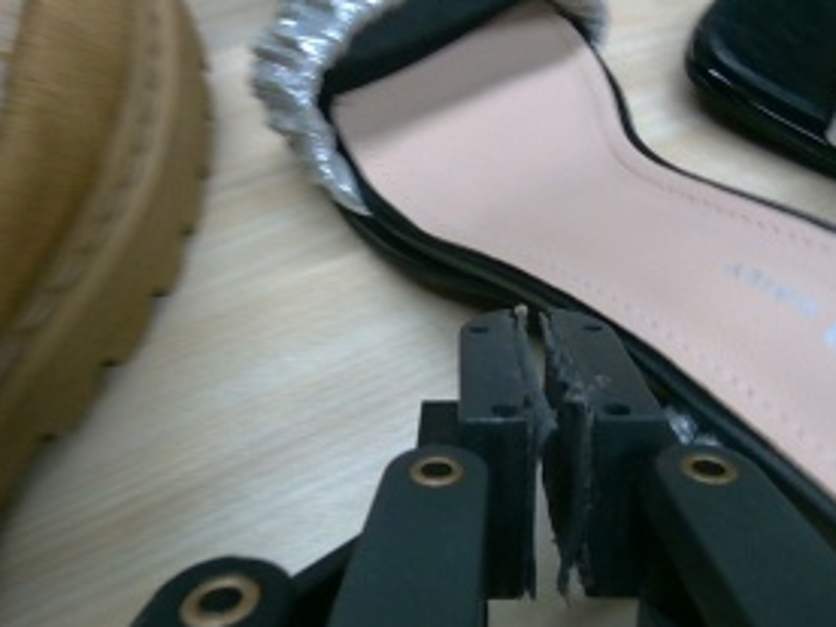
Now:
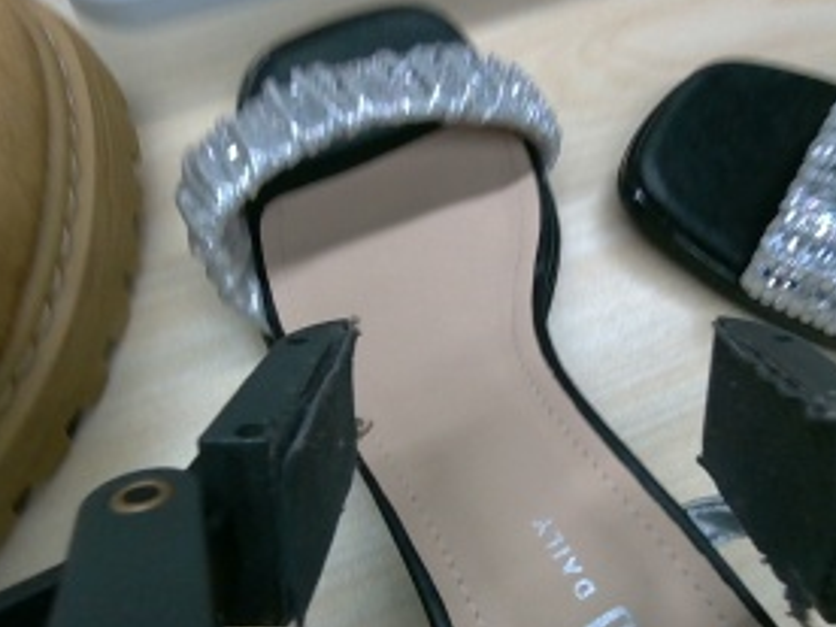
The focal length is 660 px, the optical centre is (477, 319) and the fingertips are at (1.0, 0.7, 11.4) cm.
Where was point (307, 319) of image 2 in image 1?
[408, 186]
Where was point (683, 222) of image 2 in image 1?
[759, 87]
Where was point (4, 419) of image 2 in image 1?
[97, 254]
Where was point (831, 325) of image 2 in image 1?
out of view
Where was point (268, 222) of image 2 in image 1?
[340, 112]
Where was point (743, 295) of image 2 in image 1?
[830, 154]
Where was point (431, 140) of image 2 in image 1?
[483, 31]
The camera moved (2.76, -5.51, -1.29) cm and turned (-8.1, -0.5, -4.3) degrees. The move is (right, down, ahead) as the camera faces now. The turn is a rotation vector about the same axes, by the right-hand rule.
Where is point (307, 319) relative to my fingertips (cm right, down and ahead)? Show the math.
Match in image 1: (408, 186)
Lens distortion: small
Corrected for the turn = (408, 186) rotated by (8.1, 0.5, 4.3) degrees = (425, 81)
Parallax in y = 81 - 319 = -238 px
Pixels from centre = 81 - 319 = -238 px
Depth = (focal length * move down - pixels from centre * move ahead) / parallax = (660 * (-5.51) - (-238) * (-1.29)) / (-238) = (-3636.6 - 307.02) / (-238) = -3943.62 / (-238) = 16.6 cm
Right of the camera = (x - centre x) * depth / focal length = (307 - 477) * 16.6 / 660 = -4.3 cm
Down from the camera = (y - centre y) * depth / focal length = (319 - 319) * 16.6 / 660 = 0.0 cm
From the fingertips = (right, down, depth) - fingertips = (-4.3, 0.0, 16.6) - (1.0, 0.7, 11.4) = (-5.3, -0.7, 5.2) cm
Between the fingers? no
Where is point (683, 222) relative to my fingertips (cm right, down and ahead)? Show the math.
Match in image 1: (759, 87)
Lens distortion: small
Corrected for the turn = (759, 87) rotated by (8.1, 0.5, 4.3) degrees = (805, -1)
Parallax in y = -1 - 222 = -223 px
Pixels from centre = -1 - 319 = -320 px
Depth = (focal length * move down - pixels from centre * move ahead) / parallax = (660 * (-5.51) - (-320) * (-1.29)) / (-223) = (-3636.6 - 412.8) / (-223) = -4049.4 / (-223) = 18.2 cm
Right of the camera = (x - centre x) * depth / focal length = (683 - 477) * 18.2 / 660 = 5.7 cm
Down from the camera = (y - centre y) * depth / focal length = (222 - 319) * 18.2 / 660 = -2.7 cm
From the fingertips = (right, down, depth) - fingertips = (5.7, -2.7, 18.2) - (1.0, 0.7, 11.4) = (4.7, -3.4, 6.8) cm
Between the fingers? no
